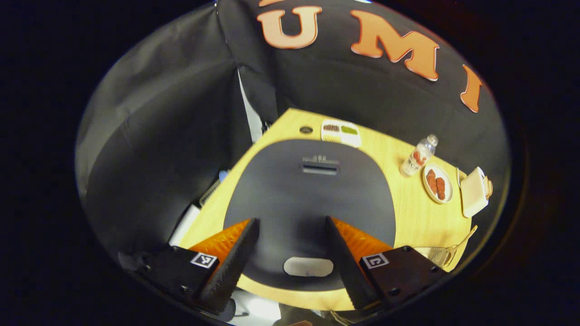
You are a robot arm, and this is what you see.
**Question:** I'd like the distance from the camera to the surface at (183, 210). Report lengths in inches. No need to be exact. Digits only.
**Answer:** 29

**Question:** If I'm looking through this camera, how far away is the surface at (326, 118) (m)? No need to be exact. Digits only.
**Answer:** 0.68

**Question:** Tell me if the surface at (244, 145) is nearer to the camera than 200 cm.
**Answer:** Yes.

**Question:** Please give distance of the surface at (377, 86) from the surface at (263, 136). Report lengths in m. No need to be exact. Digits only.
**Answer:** 0.56

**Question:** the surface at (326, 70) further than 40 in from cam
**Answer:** No.

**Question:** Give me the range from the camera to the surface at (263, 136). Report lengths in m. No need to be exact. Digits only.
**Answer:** 0.61

